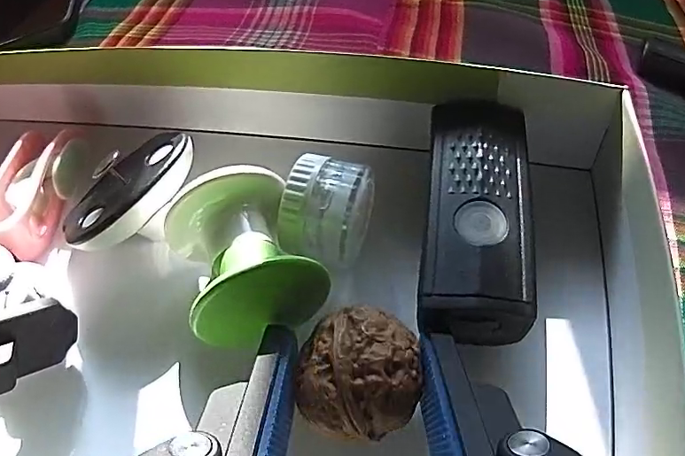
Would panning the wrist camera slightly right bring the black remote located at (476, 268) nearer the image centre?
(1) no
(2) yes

(2)

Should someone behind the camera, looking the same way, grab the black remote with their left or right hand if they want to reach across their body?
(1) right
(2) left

(2)

